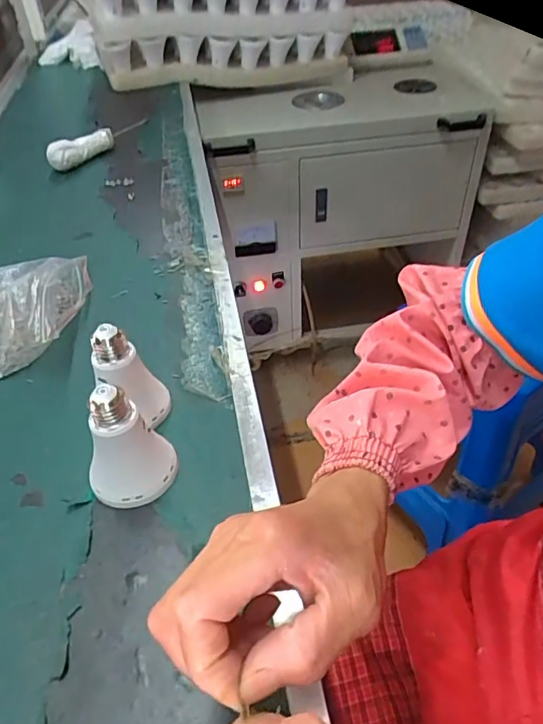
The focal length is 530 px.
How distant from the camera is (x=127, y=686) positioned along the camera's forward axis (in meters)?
0.303

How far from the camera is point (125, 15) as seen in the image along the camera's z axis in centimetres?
107.6

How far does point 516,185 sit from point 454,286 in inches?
40.49

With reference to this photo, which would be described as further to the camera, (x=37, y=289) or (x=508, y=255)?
(x=37, y=289)

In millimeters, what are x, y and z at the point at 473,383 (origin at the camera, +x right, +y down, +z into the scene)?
(151, 16, 395)

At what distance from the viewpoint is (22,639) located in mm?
326

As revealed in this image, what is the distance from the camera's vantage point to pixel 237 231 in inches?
47.81

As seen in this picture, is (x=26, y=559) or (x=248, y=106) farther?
(x=248, y=106)

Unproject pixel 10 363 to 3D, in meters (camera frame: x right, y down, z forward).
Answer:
(-0.245, 0.001, 0.495)

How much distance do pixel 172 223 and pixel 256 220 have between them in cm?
53.4

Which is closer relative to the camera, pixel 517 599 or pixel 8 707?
pixel 8 707

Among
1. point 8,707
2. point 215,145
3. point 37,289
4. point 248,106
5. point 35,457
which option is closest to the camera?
point 8,707

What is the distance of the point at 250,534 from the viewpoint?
0.230 m

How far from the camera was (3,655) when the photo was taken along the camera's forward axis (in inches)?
12.58

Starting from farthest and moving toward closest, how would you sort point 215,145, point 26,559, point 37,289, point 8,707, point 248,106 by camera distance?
point 248,106 → point 215,145 → point 37,289 → point 26,559 → point 8,707

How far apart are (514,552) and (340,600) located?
26.7 cm

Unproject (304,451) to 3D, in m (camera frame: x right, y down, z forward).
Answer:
(0.085, 0.232, 1.370)

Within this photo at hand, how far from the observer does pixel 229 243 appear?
123.7 centimetres

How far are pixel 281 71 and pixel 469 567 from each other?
47.07 inches

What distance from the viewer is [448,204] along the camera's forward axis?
4.207ft

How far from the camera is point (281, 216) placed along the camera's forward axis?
4.007 ft

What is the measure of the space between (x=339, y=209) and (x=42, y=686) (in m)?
1.135

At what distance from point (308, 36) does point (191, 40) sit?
27.6 centimetres
